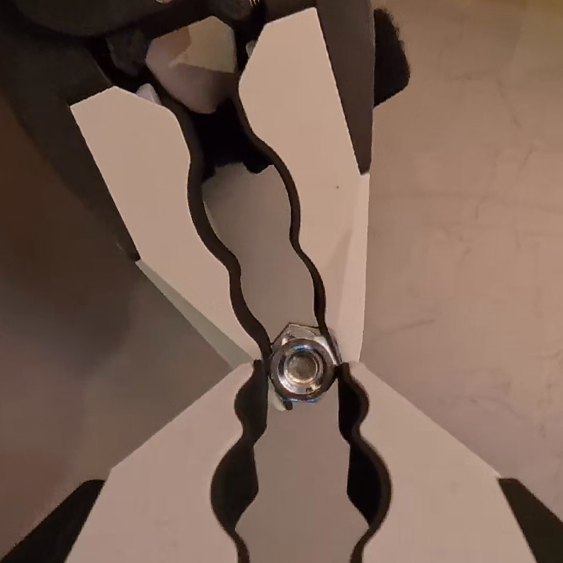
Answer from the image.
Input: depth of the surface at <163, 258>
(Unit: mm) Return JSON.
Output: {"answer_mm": 168}
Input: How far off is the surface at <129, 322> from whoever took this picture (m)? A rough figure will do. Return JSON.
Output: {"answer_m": 0.26}
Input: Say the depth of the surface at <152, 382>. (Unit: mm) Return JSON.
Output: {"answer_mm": 251}
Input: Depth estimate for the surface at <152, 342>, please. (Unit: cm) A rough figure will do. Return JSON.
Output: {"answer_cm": 26}
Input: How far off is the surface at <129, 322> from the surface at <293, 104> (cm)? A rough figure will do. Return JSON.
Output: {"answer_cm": 13}
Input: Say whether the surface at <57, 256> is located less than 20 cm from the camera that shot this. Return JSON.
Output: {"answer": false}
